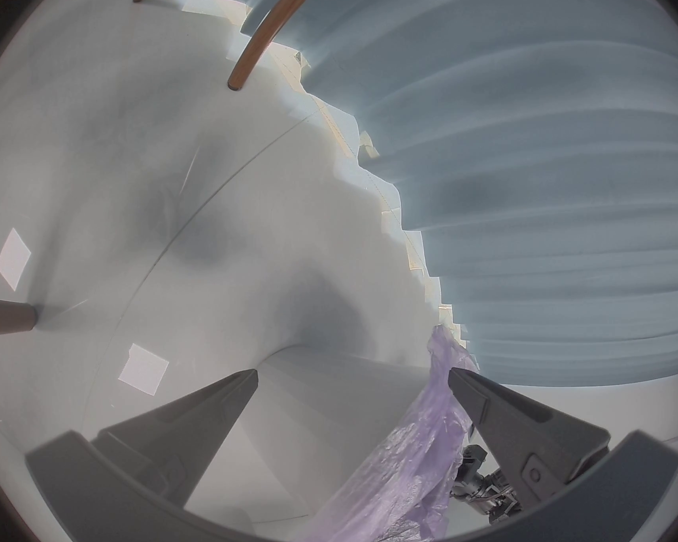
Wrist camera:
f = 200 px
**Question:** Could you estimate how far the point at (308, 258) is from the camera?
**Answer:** about 0.364 m

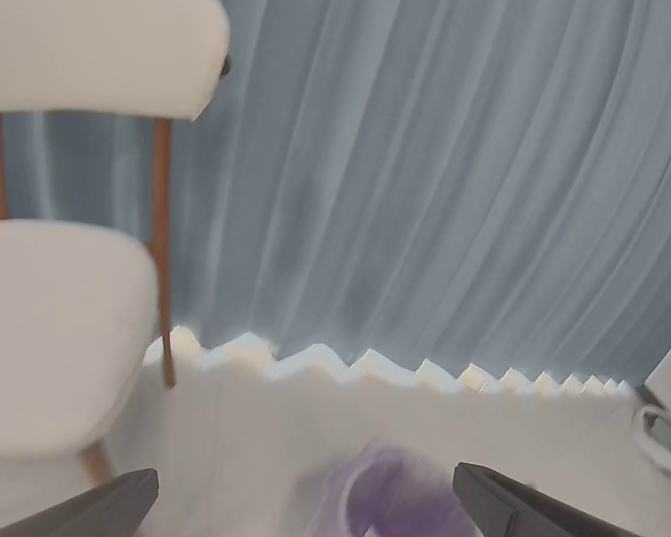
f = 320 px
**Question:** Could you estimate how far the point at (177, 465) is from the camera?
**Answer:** about 0.518 m

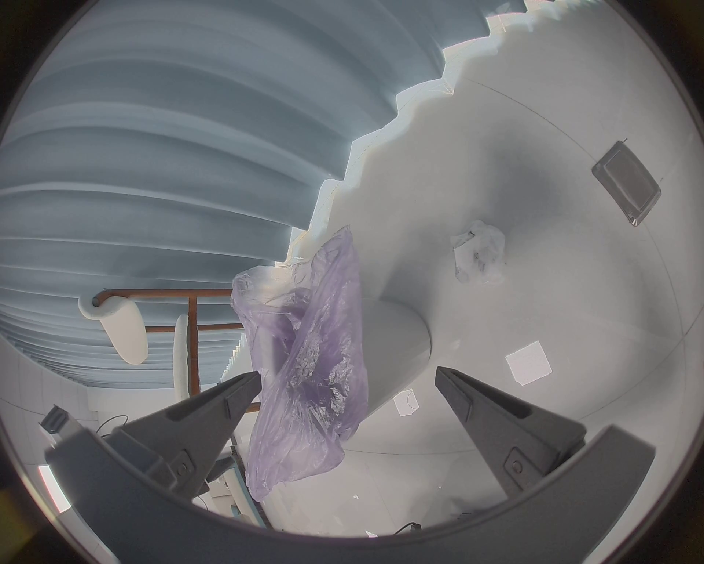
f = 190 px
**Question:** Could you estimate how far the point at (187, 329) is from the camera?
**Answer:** about 0.460 m

